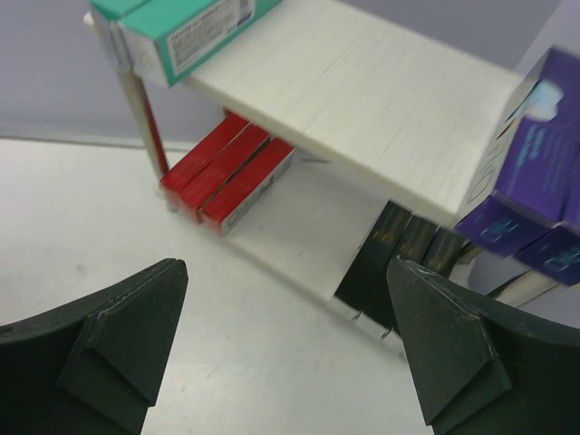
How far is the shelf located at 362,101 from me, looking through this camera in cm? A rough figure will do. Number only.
31
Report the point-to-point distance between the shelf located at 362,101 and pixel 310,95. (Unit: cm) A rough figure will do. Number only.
5
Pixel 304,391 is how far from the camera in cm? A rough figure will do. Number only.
50
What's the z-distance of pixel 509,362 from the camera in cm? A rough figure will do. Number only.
7
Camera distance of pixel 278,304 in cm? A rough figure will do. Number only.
56
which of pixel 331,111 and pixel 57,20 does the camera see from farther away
pixel 57,20
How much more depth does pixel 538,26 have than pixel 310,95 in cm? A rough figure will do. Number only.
20
